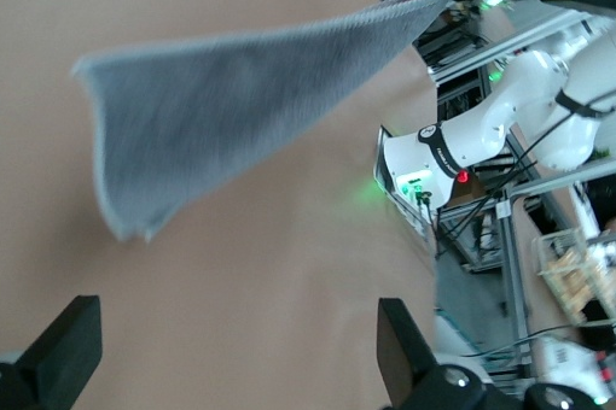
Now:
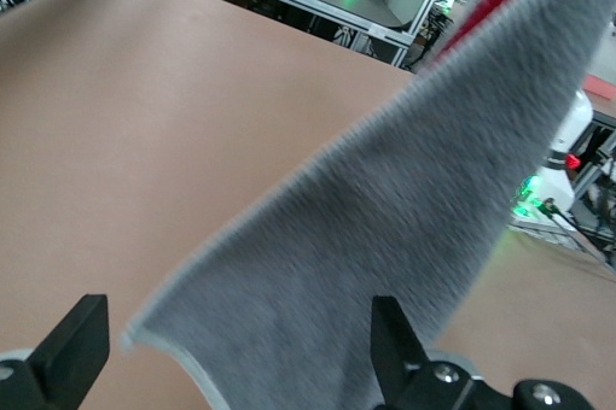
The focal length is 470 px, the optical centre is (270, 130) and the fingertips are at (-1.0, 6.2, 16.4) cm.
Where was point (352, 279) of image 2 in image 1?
[203, 114]
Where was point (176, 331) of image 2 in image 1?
[103, 86]
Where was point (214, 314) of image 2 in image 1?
[126, 90]
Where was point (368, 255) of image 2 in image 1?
[218, 105]
